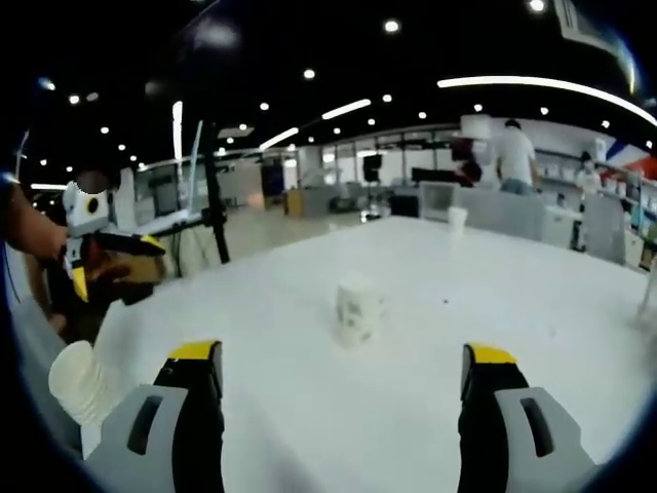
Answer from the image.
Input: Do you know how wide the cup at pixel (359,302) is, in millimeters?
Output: 57 mm.
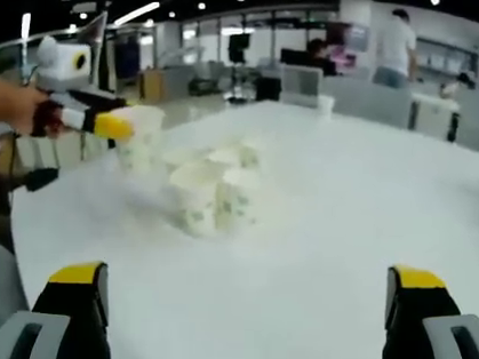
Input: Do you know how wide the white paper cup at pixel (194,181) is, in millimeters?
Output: 55 mm.
